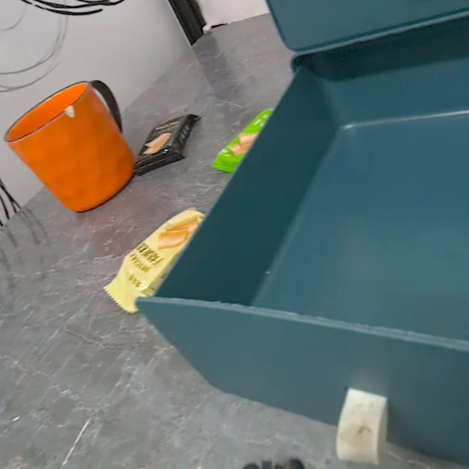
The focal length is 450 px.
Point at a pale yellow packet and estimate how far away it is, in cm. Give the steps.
Location: (147, 263)
Edges: (119, 305), (182, 212)
Size in pixels = √((182 - 119)² + (305 - 212)²) = 112 px
Actual size ≈ 7.4 cm
Depth = focal length × actual size / size in pixels = 450 × 7.4 / 112 = 29.7 cm
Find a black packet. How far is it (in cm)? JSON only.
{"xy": [161, 152], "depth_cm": 41.9}
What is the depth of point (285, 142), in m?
0.261
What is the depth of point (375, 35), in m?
0.224
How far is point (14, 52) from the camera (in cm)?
56.5
